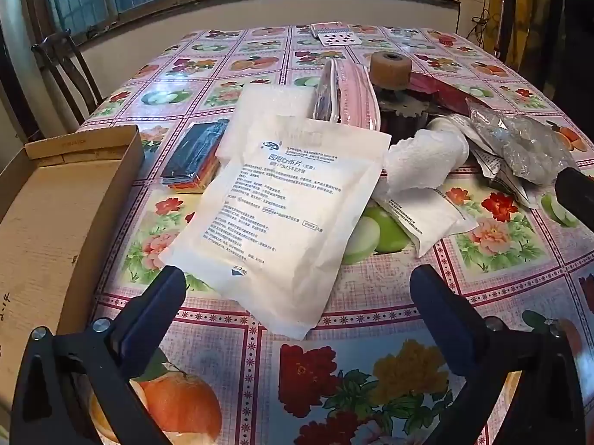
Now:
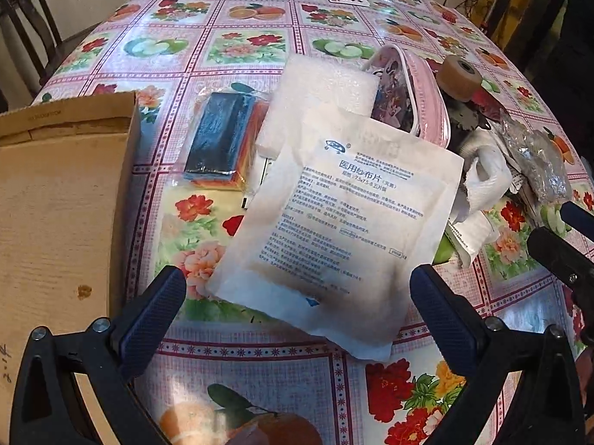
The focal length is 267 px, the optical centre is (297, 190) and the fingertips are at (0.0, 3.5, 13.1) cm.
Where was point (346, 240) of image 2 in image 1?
[265, 216]
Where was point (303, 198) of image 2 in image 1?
[238, 187]
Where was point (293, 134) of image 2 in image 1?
[241, 142]
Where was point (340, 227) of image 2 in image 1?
[262, 206]
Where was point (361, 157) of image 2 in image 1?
[291, 150]
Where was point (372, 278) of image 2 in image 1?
[284, 249]
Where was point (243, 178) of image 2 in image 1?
[207, 182]
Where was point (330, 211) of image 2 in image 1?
[255, 194]
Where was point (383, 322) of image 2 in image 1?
[298, 299]
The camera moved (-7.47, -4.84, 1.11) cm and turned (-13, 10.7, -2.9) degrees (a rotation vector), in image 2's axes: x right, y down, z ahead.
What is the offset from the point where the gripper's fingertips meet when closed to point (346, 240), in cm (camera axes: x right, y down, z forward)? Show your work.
Same point in image 1: (265, 216)
Lens distortion: small
Without the rotation = (265, 216) rotated by (13, -10.7, 2.9) degrees = (212, 152)
Disparity in x = 212 − 346 = -134 px
Pixels from centre = 212 − 297 = -85 px
Depth = (focal length × move right − pixels from centre × move ahead) / disparity = (267 × (-7.47) − (-85) × 1.11) / (-134) = (-1994.49 − (-94.35)) / (-134) = -1900.14 / (-134) = 14.2 cm
Right of the camera = (x − centre x) × depth / focal length = (346 − 297) × 14.2 / 267 = 2.6 cm
Down from the camera = (y − centre y) × depth / focal length = (240 − 190) × 14.2 / 267 = 2.7 cm
From the fingertips = (right, down, depth) − fingertips = (2.6, 2.7, 14.2) − (0.0, 3.5, 13.1) = (2.6, -0.8, 1.1) cm
Would closing now pinch that exact spot? maybe
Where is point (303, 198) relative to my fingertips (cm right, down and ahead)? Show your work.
Same point in image 1: (238, 187)
Lens distortion: small
Without the rotation = (238, 187) rotated by (13, -10.7, 2.9) degrees = (182, 118)
Disparity in x = 182 − 303 = -121 px
Pixels from centre = 182 − 297 = -115 px
Depth = (focal length × move right − pixels from centre × move ahead) / disparity = (267 × (-7.47) − (-115) × 1.11) / (-121) = (-1994.49 − (-127.65)) / (-121) = -1866.84 / (-121) = 15.4 cm
Right of the camera = (x − centre x) × depth / focal length = (303 − 297) × 15.4 / 267 = 0.3 cm
Down from the camera = (y − centre y) × depth / focal length = (198 − 190) × 15.4 / 267 = 0.5 cm
From the fingertips = (right, down, depth) − fingertips = (0.3, 0.5, 15.4) − (0.0, 3.5, 13.1) = (0.3, -3.0, 2.3) cm
Would closing now pinch that exact spot? no
